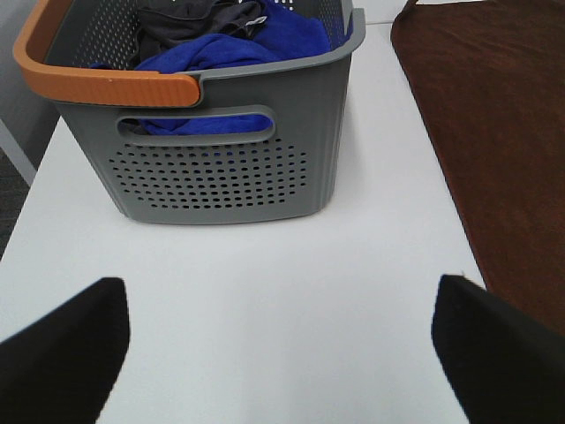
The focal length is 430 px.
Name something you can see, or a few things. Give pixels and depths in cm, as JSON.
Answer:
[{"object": "orange-trimmed handle", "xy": [98, 79], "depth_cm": 30.2}]

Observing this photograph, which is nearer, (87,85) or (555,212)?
(87,85)

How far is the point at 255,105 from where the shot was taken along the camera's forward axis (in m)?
0.324

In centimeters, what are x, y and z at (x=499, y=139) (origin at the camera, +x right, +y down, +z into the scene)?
(25.4, -6.2, 51.1)

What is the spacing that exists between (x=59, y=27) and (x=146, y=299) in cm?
25.8

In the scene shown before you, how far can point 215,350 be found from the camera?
1.196 feet

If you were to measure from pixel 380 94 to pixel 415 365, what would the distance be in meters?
0.351

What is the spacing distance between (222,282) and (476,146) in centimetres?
32.7

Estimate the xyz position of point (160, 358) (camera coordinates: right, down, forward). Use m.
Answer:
(-0.100, 0.137, 0.363)

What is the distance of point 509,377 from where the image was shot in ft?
0.287

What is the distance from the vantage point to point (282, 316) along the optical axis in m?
0.381

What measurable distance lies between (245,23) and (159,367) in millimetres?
391

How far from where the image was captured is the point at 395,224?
43.9 cm

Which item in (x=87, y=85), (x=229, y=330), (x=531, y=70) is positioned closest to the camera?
(x=87, y=85)

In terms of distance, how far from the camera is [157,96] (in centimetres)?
30.6

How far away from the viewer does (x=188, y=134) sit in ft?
1.201

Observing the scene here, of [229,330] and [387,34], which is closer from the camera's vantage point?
[229,330]

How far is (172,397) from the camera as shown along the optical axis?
0.342m
